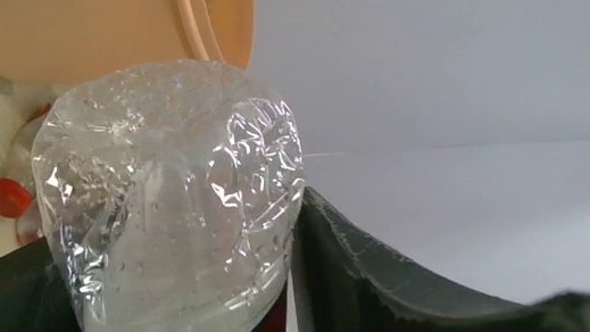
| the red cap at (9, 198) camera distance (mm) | 463 |
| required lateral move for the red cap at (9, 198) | left |
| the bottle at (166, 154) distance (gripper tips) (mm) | 55 |
